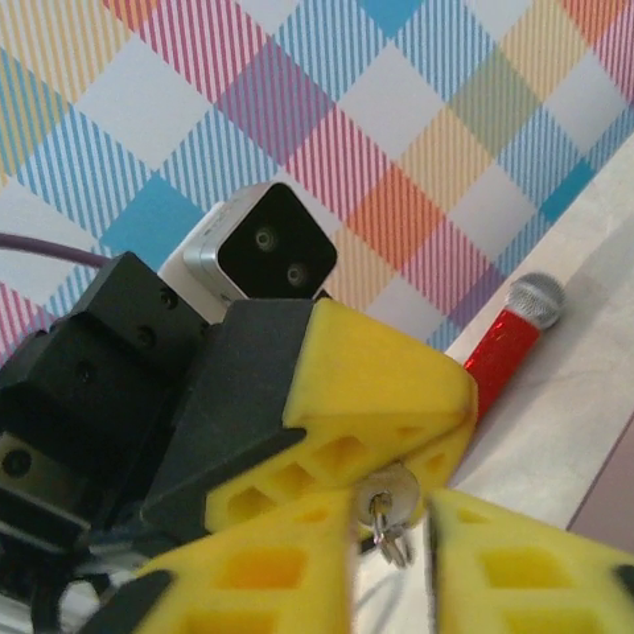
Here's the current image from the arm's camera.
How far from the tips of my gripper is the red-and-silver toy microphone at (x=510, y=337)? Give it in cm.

36.3

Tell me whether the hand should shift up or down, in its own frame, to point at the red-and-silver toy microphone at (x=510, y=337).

down

